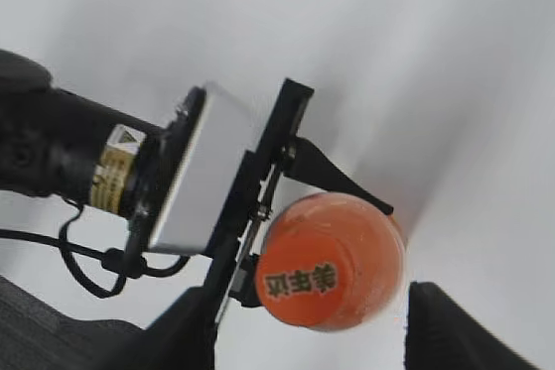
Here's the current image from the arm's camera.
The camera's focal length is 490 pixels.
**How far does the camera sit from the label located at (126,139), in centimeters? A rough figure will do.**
25

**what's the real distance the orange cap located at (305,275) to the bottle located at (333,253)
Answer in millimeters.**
10

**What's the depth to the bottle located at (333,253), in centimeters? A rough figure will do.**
14

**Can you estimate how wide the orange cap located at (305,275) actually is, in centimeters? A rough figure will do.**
3

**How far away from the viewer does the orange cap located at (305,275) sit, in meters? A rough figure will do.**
0.14

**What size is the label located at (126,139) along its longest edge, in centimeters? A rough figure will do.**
5

